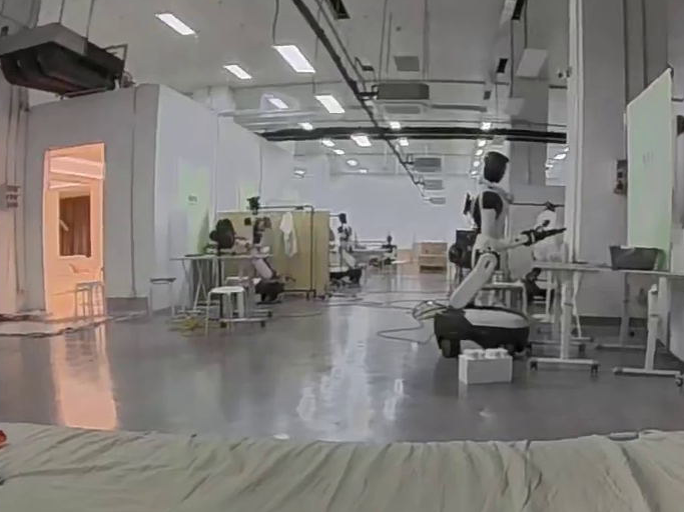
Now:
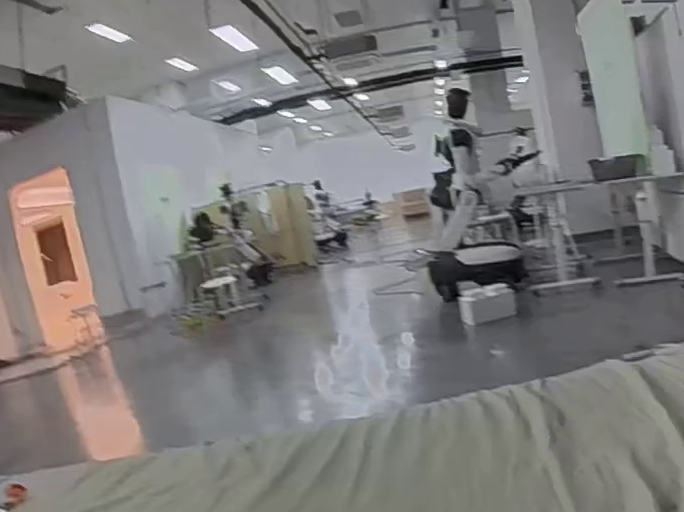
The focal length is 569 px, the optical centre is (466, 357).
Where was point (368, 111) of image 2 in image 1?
[406, 157]
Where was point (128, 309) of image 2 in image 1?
[133, 296]
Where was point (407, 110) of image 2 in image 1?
[444, 164]
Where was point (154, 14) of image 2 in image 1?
[223, 16]
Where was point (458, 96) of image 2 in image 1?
[496, 160]
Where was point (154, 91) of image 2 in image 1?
[206, 91]
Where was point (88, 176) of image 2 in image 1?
[124, 157]
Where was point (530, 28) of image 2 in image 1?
[579, 108]
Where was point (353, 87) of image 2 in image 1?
[397, 131]
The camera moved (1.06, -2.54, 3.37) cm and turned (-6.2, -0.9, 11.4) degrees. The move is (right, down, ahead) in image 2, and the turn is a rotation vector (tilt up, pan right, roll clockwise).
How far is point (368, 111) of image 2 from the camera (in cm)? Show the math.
Same point in image 1: (406, 157)
Lens distortion: too large to triangulate
Depth ≈ 673.7 cm
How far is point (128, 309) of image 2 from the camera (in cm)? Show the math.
Same point in image 1: (133, 296)
Lens distortion: too large to triangulate
Depth ≈ 618.1 cm
